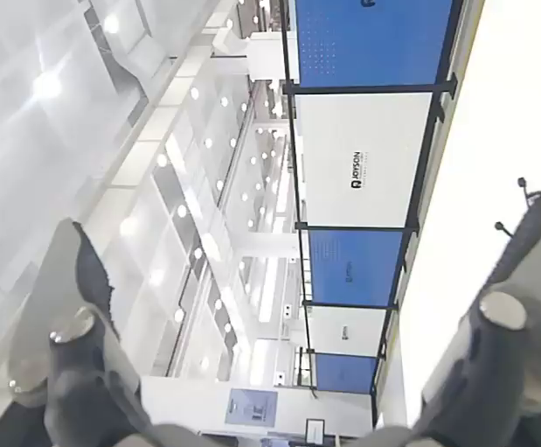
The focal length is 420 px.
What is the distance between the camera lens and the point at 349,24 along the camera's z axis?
211.4 cm

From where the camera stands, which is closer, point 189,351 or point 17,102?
point 17,102

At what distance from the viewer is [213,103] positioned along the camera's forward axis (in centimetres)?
560.0

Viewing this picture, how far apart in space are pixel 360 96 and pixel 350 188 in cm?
84.3

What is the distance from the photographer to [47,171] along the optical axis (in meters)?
3.684

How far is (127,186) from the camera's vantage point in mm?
4296

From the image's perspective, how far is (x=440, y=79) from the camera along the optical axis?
91.58 inches

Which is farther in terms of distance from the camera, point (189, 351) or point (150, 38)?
point (189, 351)

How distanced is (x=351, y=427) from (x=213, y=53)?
543.5cm

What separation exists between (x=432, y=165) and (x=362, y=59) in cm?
105.8

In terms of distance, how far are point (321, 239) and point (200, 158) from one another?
239.7cm

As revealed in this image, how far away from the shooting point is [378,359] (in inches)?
199.82

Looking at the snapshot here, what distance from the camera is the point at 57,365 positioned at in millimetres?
82

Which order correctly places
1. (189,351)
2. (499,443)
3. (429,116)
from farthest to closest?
(189,351)
(429,116)
(499,443)

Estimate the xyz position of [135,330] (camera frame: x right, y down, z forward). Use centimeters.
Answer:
(-160.8, 127.6, 499.9)

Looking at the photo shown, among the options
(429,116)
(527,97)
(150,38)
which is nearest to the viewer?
(527,97)

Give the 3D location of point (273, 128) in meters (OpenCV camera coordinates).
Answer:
(0.119, -1.407, 5.604)

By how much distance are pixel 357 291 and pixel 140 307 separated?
2.683m

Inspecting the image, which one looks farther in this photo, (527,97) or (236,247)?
(236,247)

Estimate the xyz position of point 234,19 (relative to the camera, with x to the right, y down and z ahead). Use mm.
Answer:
(-468, -3026, 5628)

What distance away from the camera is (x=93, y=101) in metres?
4.028

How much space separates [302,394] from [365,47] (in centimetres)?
472.3

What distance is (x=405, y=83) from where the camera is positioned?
234.9 centimetres
